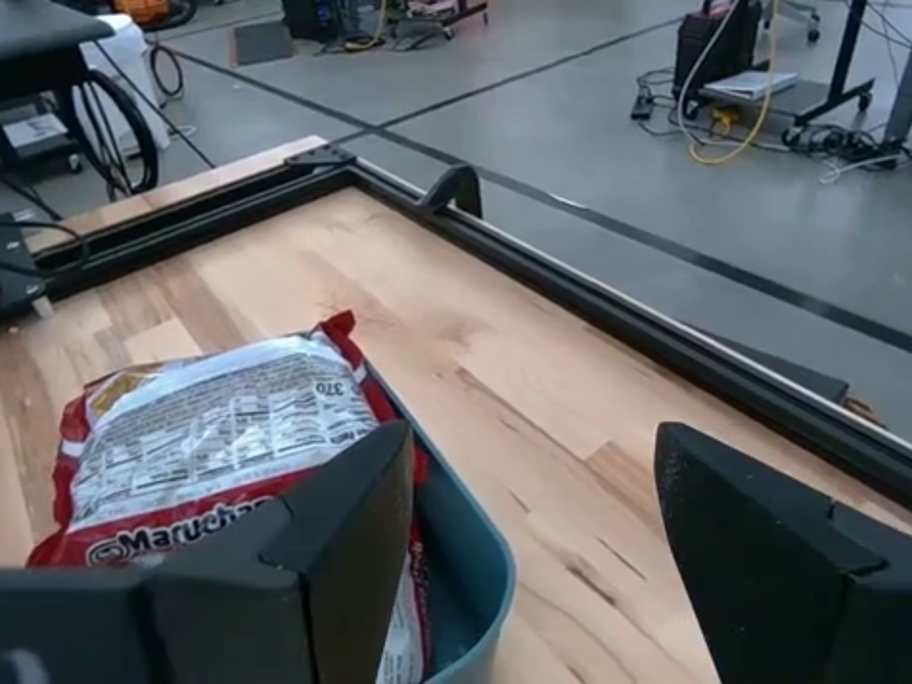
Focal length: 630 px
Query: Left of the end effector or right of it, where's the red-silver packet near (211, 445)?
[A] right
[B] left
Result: B
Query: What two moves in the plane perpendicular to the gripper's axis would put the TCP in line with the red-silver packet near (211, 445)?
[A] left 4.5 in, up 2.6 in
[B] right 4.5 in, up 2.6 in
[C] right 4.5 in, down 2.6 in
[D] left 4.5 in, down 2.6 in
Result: D
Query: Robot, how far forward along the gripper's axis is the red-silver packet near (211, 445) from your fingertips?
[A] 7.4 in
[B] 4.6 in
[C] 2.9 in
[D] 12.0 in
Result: B
